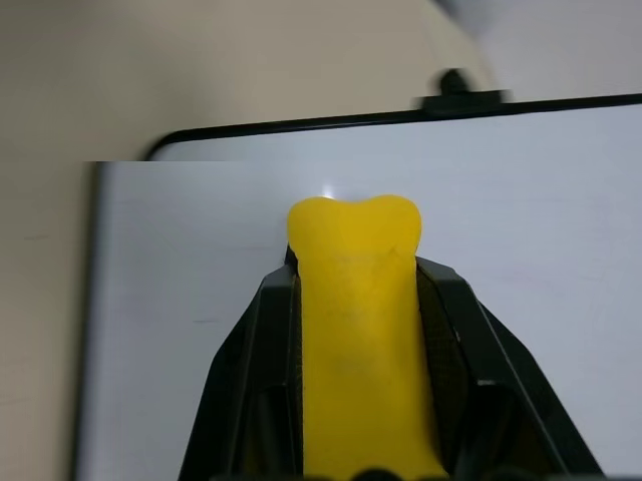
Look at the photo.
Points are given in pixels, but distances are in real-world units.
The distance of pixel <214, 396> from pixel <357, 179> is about 7 centimeters.
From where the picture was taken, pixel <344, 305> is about 9 centimeters away.
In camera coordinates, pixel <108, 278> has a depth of 10 centimeters.
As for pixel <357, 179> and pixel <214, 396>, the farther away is pixel <357, 179>.
